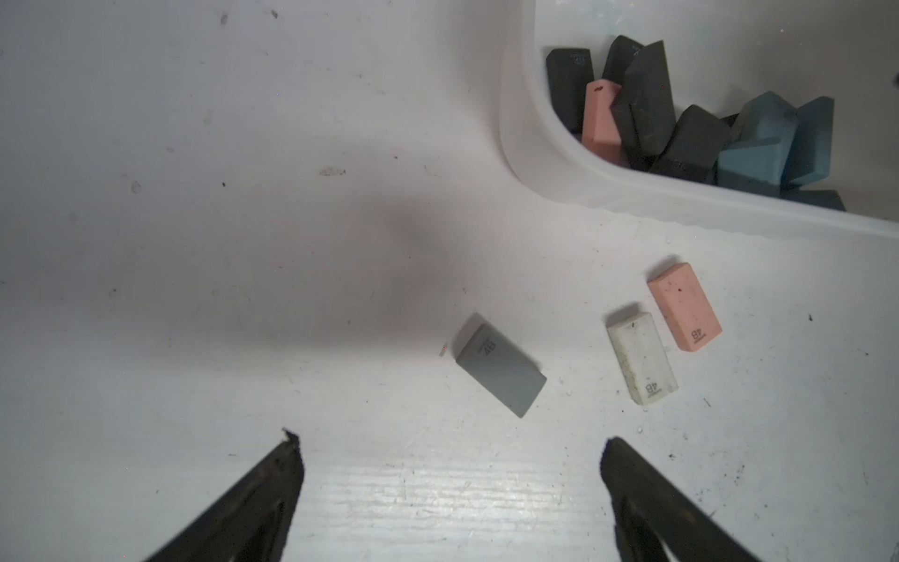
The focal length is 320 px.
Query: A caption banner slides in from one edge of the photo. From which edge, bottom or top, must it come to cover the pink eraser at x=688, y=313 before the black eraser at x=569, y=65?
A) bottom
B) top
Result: A)
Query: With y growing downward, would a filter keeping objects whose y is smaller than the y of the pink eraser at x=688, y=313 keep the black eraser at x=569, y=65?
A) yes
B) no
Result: A)
